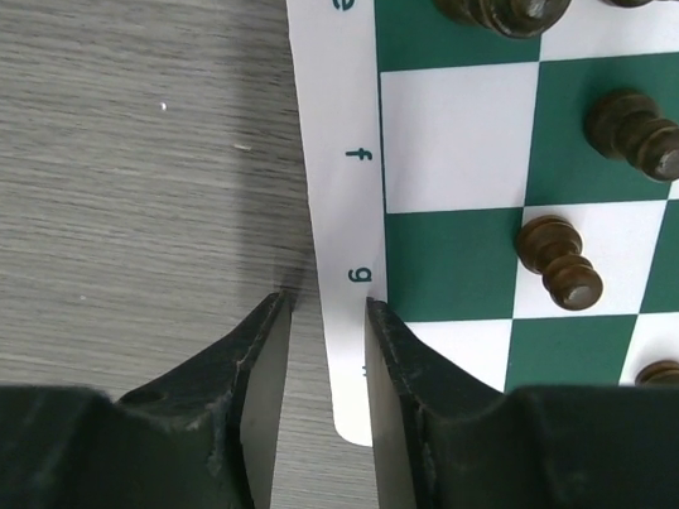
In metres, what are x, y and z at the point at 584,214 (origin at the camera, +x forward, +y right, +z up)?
(0.133, 0.066, 0.011)

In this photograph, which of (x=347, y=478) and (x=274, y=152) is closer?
(x=274, y=152)

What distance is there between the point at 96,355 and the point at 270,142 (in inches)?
3.89

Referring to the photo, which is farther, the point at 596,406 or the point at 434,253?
the point at 434,253

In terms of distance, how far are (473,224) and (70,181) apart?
11.2 centimetres

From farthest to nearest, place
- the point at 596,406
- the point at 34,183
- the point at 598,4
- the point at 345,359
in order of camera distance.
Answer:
the point at 345,359 > the point at 34,183 > the point at 598,4 > the point at 596,406

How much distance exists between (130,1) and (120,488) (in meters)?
0.109

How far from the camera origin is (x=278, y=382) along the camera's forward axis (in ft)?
0.389

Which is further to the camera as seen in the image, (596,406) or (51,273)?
(51,273)

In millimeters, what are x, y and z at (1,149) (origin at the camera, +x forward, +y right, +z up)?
(130, -91, 28)

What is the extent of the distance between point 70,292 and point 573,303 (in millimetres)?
144

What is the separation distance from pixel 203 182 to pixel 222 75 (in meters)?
0.029

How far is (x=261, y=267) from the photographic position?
0.479 ft

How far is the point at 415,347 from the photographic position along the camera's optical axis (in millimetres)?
101

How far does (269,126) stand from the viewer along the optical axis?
12.5 centimetres

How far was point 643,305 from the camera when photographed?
0.484ft

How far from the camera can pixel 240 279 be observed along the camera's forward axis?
0.149 metres

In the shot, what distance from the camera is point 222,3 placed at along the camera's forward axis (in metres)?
0.111

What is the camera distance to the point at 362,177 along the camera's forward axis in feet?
0.428

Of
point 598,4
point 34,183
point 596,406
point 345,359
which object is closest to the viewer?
point 596,406

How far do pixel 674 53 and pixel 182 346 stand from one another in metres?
0.158

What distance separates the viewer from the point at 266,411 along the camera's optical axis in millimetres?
102

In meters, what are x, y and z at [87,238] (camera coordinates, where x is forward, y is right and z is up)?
(0.143, -0.074, 0.005)
